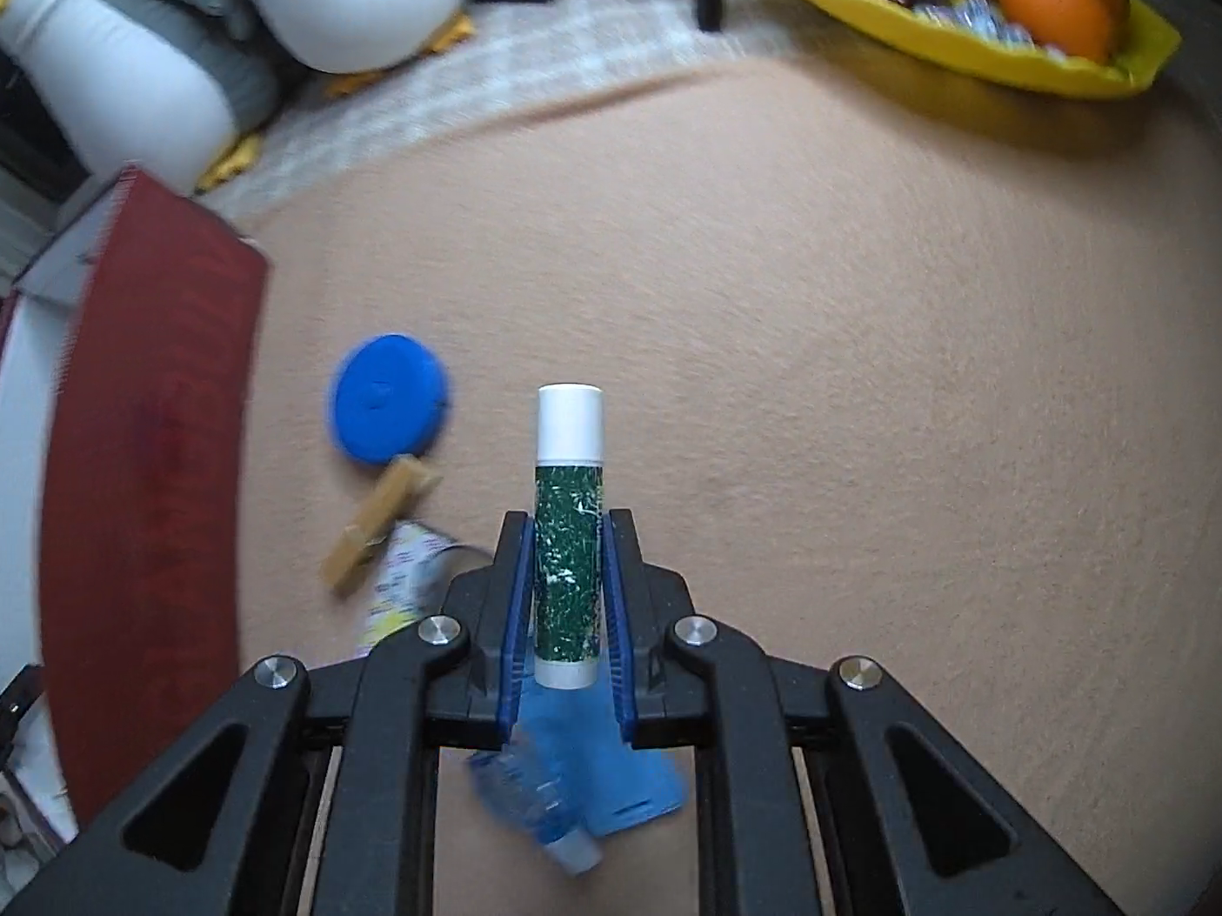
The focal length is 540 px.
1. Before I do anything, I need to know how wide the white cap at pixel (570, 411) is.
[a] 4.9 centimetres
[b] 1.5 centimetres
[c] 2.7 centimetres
b
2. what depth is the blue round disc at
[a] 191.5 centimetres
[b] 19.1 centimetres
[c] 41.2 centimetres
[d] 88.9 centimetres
b
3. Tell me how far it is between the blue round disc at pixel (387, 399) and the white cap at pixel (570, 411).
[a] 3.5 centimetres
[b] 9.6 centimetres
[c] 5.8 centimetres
b
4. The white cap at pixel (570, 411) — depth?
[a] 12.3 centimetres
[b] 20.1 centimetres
a
